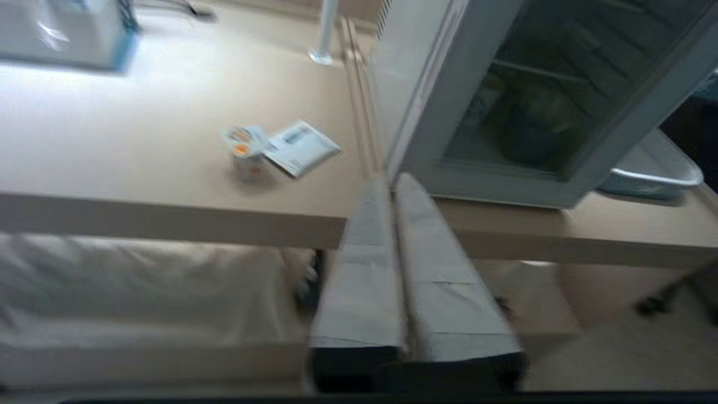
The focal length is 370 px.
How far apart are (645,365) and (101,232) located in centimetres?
216.1

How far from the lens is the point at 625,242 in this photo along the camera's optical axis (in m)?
0.703

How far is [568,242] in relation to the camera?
26.85 inches

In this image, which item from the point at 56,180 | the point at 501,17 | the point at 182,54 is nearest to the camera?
the point at 501,17

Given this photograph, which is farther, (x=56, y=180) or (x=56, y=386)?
(x=56, y=386)

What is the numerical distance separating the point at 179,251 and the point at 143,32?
475mm

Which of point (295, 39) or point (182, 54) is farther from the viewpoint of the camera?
point (295, 39)

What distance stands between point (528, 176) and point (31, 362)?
1179mm

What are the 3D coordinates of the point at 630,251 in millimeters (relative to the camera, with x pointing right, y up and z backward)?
(548, -88, -727)

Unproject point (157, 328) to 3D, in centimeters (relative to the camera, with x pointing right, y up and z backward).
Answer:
(-47.4, -28.6, -85.9)

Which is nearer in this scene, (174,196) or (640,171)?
(174,196)

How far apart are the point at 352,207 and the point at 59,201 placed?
398 millimetres

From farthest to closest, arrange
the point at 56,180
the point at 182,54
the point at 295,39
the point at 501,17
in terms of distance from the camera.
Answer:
the point at 295,39 > the point at 182,54 > the point at 56,180 > the point at 501,17

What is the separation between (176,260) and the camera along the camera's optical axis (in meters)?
0.809

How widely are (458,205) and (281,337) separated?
1.870 feet

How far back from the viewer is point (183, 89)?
26.69 inches

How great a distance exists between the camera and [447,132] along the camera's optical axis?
0.521 meters

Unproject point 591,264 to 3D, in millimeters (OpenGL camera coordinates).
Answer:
(485, -118, -752)

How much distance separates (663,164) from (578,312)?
1.720 feet

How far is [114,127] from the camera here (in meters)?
0.572

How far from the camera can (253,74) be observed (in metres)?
0.764

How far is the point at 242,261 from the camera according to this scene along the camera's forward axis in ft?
2.713

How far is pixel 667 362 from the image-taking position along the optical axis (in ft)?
5.624
